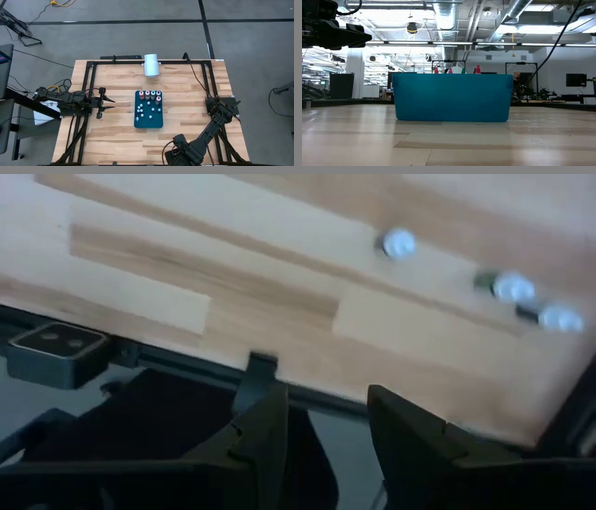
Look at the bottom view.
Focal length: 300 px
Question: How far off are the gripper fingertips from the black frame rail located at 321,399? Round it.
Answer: 17 centimeters.

